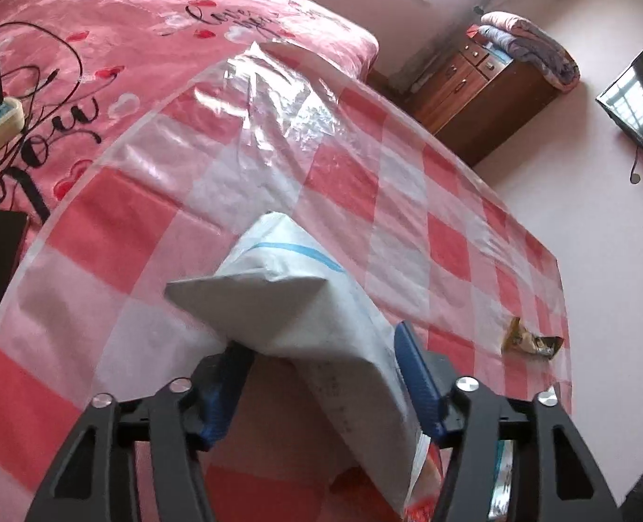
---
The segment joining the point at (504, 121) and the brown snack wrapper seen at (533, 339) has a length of 55 in.
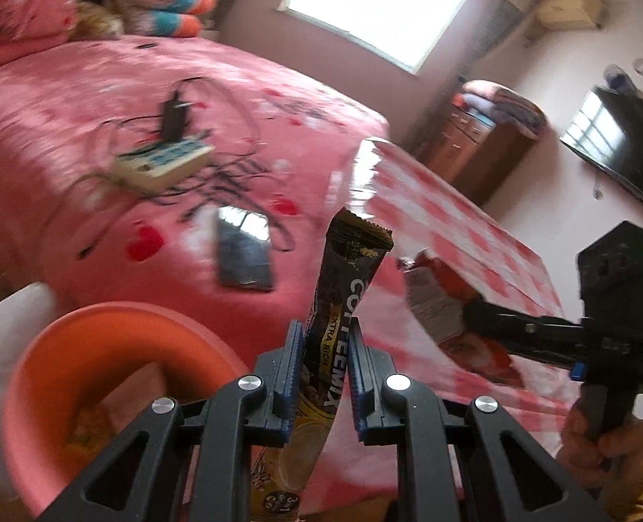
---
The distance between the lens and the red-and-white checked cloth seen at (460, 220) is 19 in.
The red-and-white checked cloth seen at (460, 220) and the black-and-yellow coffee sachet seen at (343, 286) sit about 18 in from each other.
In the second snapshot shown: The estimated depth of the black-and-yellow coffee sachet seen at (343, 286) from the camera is 5 in.
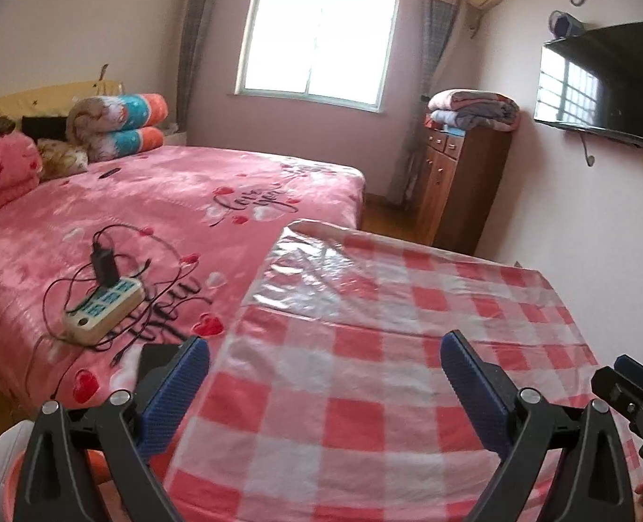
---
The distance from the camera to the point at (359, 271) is 18 in.
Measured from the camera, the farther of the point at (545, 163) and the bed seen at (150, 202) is the point at (545, 163).
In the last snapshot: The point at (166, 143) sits 82 in from the camera.
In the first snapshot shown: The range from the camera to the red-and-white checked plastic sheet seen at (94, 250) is 4 in.
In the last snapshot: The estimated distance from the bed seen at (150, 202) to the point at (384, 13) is 103 in.
